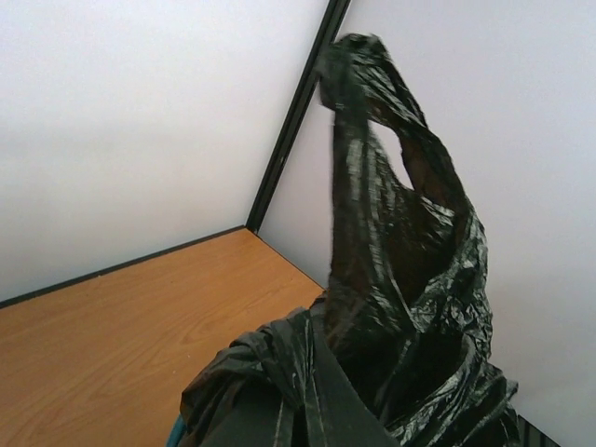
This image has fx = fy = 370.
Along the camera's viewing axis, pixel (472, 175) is 67.4 cm out.
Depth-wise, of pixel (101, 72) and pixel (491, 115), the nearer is pixel (101, 72).
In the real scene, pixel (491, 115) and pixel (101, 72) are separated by 61.6 cm, point to point.
